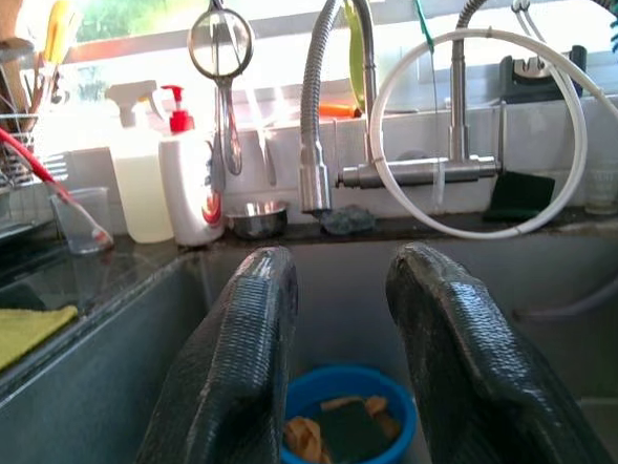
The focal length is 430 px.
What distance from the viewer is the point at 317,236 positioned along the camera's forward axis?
0.506 meters

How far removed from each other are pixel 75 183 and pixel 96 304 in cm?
27.1

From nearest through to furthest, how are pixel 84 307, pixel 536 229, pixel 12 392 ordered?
pixel 12 392 → pixel 84 307 → pixel 536 229

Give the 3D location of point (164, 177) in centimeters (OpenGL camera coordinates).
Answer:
(-17.2, 6.4, -49.5)

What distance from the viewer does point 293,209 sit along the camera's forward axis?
55.4 centimetres

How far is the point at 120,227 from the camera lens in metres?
0.571

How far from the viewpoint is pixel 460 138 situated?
46.1 centimetres

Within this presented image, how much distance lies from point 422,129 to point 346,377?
318 millimetres

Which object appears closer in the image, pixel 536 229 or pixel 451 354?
pixel 451 354

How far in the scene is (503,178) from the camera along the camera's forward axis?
0.505m

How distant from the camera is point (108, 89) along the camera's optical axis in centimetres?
53.8

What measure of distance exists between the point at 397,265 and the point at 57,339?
0.303 meters

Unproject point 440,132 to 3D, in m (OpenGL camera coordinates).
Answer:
(0.156, 0.118, -0.496)

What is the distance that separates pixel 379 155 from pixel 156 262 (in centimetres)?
27.6

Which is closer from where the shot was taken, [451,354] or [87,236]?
[451,354]

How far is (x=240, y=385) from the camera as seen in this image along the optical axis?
0.057 m

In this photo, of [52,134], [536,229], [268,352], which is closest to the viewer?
[268,352]

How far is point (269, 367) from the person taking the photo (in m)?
0.060

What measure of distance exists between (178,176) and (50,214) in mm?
246

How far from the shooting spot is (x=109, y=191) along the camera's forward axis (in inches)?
22.13

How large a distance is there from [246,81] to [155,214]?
0.203 m

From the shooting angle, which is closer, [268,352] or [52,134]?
[268,352]

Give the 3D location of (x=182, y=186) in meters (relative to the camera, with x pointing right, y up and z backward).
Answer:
(-0.149, 0.053, -0.492)
